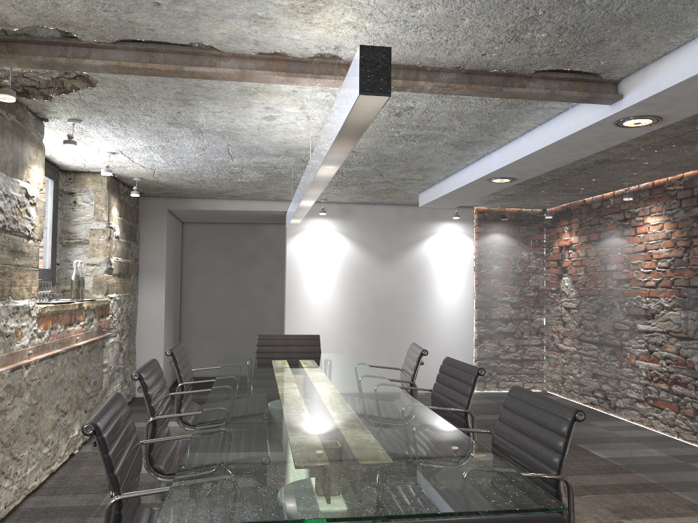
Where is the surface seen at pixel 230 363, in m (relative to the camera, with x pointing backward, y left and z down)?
(-3.82, 0.75, 0.64)

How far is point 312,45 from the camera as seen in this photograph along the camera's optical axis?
7.79ft

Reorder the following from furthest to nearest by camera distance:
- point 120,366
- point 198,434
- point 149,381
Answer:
point 120,366, point 149,381, point 198,434

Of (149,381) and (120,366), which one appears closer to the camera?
(149,381)

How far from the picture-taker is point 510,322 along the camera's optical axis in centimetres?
601

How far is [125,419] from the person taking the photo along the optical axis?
1.94m

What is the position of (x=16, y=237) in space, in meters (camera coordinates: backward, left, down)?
(-3.14, 1.73, -0.13)

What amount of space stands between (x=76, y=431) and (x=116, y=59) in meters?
2.85

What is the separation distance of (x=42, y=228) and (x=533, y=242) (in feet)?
13.2

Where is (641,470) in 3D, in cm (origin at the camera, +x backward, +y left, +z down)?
(-395, -191, 136)

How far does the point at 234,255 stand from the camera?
7966mm

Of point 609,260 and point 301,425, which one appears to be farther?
point 609,260

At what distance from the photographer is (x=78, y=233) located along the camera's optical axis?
201 inches

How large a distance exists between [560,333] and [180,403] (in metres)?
3.16

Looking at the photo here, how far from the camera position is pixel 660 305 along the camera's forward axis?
3787 mm

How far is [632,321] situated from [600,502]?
125 centimetres

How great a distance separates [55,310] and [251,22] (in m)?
2.41

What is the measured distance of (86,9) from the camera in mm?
2087

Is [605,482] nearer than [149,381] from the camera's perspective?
No

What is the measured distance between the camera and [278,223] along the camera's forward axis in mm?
8023

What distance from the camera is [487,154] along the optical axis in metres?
4.29

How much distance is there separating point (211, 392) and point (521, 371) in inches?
148

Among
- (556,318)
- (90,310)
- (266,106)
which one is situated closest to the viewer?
(266,106)
